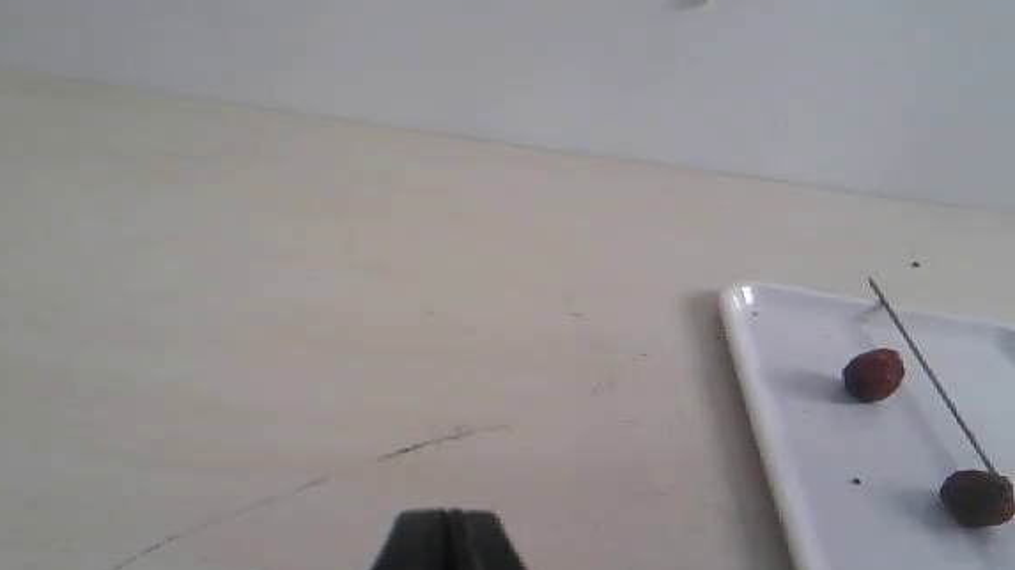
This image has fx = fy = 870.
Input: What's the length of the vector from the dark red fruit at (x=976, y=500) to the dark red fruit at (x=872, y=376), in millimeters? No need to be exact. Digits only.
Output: 82
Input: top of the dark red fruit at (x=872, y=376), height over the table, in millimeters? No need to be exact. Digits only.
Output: 27
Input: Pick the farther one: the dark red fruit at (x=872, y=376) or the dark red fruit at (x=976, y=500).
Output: dark red fruit at (x=872, y=376)
